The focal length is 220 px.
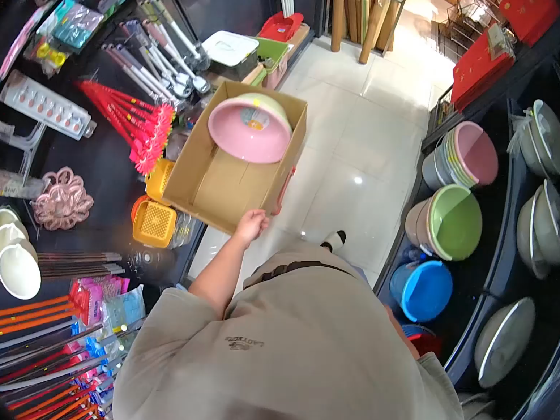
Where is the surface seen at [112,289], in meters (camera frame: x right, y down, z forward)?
(-0.875, 0.407, 0.865)

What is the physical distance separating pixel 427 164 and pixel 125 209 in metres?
2.03

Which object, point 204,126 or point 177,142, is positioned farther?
point 177,142

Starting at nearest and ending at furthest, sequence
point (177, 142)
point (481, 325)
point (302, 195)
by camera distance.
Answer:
point (481, 325) → point (177, 142) → point (302, 195)

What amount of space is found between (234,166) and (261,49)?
1.10 meters

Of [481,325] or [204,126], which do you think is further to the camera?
[204,126]

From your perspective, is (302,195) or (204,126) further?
(302,195)

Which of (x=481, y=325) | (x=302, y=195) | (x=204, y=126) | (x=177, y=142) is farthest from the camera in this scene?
(x=302, y=195)

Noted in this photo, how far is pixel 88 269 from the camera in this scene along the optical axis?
0.80 m

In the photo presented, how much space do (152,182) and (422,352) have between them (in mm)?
1918

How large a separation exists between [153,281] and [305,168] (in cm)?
125.6

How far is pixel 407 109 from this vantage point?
63.06 inches

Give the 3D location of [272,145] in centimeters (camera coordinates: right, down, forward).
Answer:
(-3.4, -29.3, 98.1)

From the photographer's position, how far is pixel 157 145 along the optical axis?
2.736ft

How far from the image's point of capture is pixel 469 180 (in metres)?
0.86

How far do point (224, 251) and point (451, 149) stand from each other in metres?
1.18

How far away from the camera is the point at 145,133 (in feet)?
2.67

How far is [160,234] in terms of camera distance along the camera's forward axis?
1.17 m

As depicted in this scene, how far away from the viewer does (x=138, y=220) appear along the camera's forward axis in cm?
107.8

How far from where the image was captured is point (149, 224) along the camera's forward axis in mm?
1123

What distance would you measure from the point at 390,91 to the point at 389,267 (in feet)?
5.15

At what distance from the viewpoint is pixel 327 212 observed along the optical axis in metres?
1.47

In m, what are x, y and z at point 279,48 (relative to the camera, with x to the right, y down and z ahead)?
(-0.012, -1.181, 1.314)
